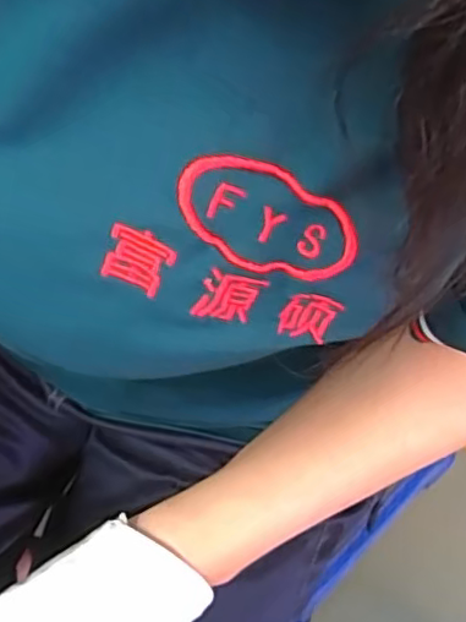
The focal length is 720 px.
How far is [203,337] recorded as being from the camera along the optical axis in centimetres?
22.6

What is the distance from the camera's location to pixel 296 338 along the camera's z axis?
22.8 centimetres

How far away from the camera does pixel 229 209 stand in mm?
194

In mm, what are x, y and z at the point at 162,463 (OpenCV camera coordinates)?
(-41, 92, 433)

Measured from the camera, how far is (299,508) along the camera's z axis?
0.30 metres

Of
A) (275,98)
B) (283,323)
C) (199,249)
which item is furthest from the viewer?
(283,323)

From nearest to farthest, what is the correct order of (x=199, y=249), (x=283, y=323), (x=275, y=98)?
(x=275, y=98) → (x=199, y=249) → (x=283, y=323)

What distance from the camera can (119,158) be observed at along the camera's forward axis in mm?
194

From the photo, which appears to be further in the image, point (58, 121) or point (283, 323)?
point (283, 323)

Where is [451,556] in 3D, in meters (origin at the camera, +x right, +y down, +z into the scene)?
(0.298, 0.335, 0.926)

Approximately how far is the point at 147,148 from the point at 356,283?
0.07 metres

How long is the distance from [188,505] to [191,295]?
0.389 feet

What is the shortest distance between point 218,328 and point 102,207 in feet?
0.16

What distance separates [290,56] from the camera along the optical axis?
0.564ft

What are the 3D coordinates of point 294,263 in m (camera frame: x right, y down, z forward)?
(0.017, -0.012, 0.203)

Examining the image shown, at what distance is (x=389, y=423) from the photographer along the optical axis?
302mm

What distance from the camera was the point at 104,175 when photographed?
0.20m

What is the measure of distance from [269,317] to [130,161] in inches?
2.30

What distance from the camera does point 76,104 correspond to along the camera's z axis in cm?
18.8

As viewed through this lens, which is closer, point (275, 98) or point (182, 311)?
point (275, 98)

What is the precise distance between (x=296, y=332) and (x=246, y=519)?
4.20 inches

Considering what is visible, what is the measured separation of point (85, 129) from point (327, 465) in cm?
17.1
